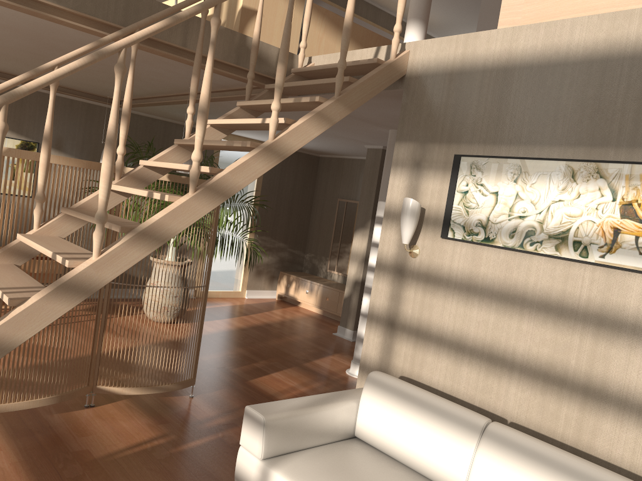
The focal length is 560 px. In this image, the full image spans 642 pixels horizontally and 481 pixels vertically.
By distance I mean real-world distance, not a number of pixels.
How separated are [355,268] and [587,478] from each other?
4.80 meters

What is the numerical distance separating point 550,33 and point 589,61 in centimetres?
27

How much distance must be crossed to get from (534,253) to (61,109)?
5.69 m

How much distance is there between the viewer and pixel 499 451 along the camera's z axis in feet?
7.88

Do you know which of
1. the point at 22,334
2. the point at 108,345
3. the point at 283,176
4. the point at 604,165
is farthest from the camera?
the point at 283,176

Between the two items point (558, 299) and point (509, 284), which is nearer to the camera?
point (558, 299)

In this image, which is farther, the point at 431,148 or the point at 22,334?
the point at 431,148

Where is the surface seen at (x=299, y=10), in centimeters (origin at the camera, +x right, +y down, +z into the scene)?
(-21, -225, 545)

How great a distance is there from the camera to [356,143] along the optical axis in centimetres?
684

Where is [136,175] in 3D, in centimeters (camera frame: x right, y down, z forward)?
(-114, -40, 343)

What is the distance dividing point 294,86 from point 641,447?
9.23 feet

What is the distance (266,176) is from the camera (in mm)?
8490

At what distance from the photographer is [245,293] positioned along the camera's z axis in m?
8.56

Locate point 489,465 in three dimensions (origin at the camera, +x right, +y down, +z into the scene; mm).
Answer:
(729, 974, 2409)

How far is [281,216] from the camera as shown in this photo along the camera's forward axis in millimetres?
8797

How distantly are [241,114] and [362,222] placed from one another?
10.6 ft

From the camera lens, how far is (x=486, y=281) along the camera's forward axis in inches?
119

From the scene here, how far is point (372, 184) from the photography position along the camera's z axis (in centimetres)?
677

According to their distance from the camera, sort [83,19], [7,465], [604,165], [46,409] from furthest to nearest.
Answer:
[46,409] → [83,19] → [7,465] → [604,165]

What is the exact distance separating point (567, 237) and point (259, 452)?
1.79 meters

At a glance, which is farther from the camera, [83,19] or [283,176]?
[283,176]

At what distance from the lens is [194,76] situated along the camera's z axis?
3.60 meters

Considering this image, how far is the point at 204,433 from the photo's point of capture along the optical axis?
3.64m
